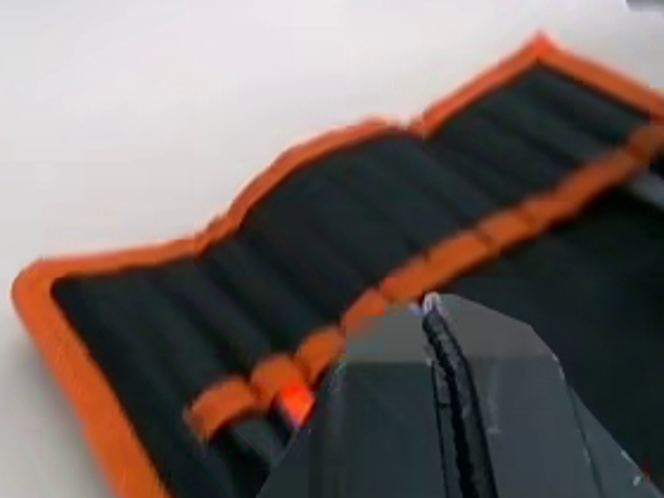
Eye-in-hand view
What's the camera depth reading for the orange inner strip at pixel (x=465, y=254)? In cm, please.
24.7 cm.
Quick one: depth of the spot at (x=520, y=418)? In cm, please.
7.2 cm.
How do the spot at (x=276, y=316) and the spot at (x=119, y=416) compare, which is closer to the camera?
The spot at (x=119, y=416).
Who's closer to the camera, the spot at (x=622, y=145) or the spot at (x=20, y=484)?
The spot at (x=20, y=484).
